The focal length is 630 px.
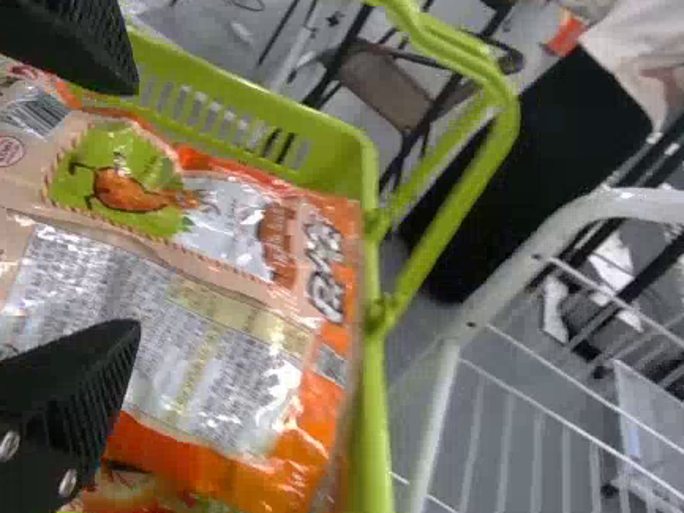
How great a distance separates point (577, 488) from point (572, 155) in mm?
994

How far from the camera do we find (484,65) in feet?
0.743

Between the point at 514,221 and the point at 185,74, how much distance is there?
1575mm

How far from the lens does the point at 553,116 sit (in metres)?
1.751

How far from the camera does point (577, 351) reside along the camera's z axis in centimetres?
230.9

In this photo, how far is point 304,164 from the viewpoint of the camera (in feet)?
1.571

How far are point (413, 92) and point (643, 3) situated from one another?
82.4 cm

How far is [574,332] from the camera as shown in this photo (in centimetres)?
235.3

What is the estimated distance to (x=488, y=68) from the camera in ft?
0.745

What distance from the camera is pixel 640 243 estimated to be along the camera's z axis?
3.298 meters

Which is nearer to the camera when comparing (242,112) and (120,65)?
(120,65)

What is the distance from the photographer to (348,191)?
1.442ft

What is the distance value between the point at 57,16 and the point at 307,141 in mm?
345

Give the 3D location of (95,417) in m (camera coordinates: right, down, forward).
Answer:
(-0.060, 0.039, 0.157)

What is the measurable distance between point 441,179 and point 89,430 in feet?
6.354

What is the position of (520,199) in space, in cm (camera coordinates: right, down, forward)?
(53.9, -17.3, 185.5)

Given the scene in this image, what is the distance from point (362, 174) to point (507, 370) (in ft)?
5.755

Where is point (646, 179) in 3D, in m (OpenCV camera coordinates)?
(1.151, -0.292, 2.285)

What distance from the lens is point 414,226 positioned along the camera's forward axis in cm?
211.2
